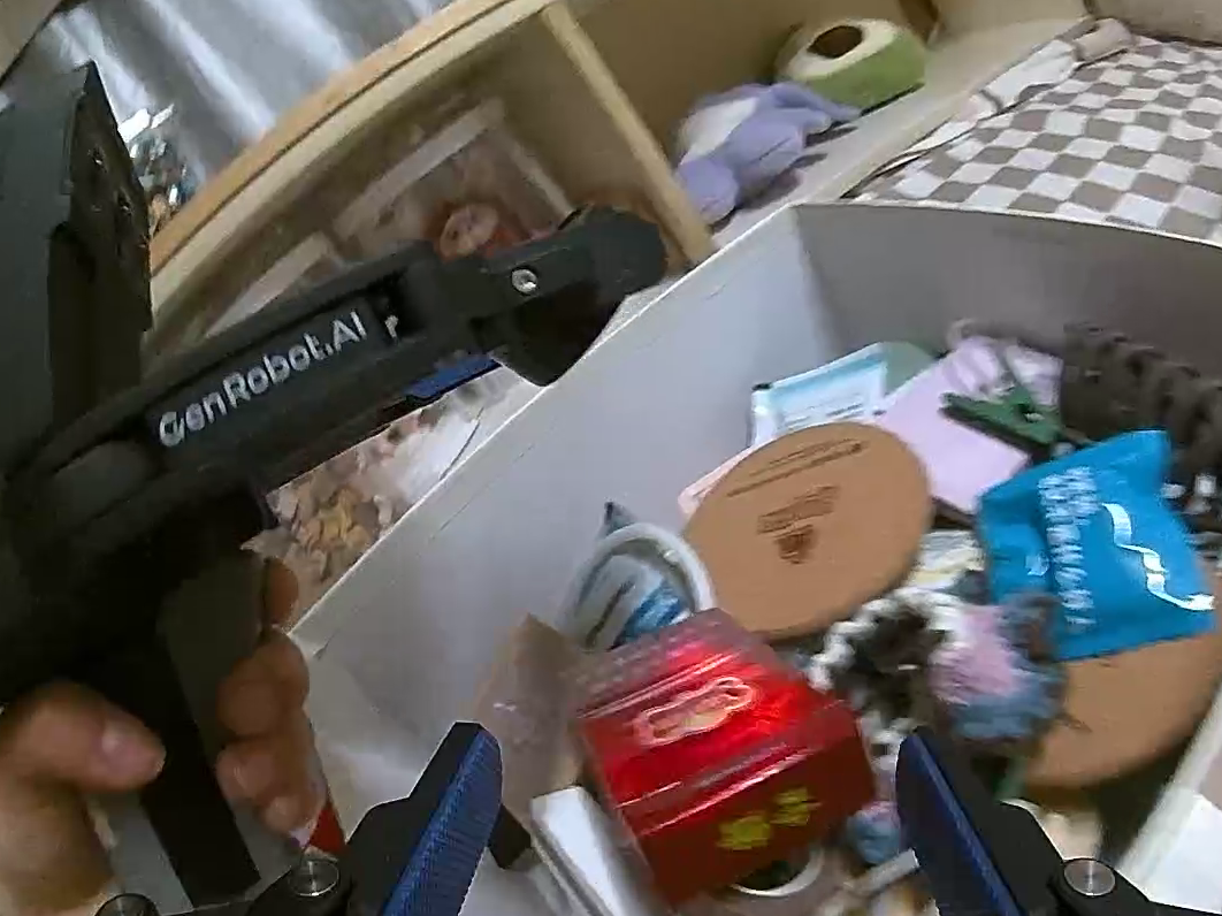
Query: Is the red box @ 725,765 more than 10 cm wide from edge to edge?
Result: nope
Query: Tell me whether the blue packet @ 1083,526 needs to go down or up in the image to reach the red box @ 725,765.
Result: down
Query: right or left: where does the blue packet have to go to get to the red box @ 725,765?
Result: left
